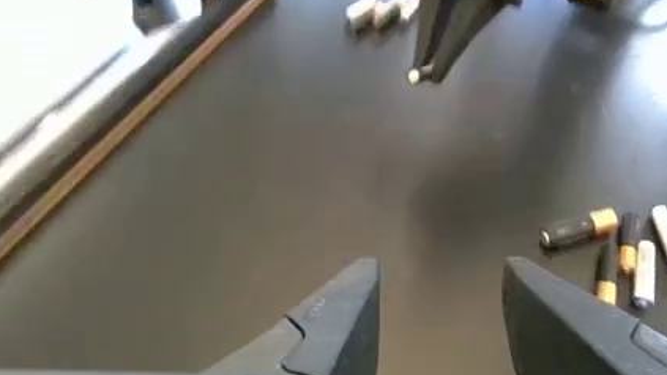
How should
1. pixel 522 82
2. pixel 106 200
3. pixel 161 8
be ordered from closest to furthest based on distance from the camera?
pixel 106 200 < pixel 522 82 < pixel 161 8

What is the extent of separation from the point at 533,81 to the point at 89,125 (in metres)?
0.370

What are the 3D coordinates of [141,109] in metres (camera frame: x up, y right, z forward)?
(0.066, -0.162, 0.449)

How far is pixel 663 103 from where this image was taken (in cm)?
39.5

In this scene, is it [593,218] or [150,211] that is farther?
[150,211]

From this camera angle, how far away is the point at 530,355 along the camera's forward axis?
8.4 cm

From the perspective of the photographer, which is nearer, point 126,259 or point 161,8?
point 126,259

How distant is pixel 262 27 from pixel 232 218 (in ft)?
0.814

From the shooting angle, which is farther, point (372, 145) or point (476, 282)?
point (372, 145)

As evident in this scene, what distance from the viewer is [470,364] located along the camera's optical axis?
0.272m

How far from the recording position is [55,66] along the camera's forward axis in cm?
214.9

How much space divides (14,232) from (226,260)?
152 millimetres

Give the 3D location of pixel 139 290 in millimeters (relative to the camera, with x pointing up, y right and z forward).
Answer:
(-65, -120, 329)

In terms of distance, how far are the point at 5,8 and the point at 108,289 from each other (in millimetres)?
2761

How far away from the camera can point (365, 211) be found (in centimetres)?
35.2

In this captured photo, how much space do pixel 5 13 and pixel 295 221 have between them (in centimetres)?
275.5

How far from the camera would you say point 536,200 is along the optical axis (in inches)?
13.46

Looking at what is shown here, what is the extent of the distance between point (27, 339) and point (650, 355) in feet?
1.127

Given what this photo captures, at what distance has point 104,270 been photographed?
34.3cm

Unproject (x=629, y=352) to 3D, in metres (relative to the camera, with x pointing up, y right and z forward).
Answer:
(-0.021, 0.037, 0.061)

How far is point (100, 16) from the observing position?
2424 millimetres

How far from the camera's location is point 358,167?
0.381m

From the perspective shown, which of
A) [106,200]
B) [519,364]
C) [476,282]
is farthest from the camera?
[106,200]
